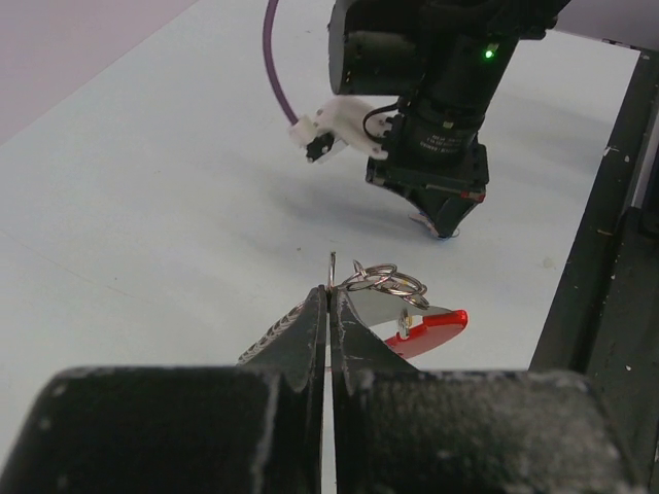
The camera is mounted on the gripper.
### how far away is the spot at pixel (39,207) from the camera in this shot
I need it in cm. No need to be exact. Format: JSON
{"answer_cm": 48}

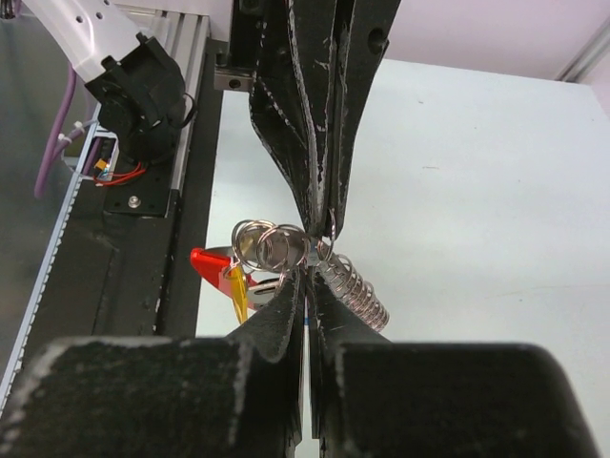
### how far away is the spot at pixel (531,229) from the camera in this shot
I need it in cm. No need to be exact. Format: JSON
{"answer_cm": 53}

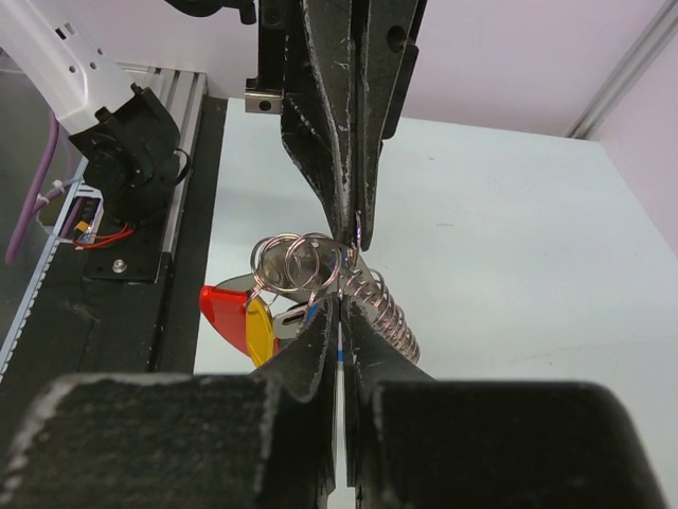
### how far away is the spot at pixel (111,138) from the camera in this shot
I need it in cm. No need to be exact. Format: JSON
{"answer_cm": 38}

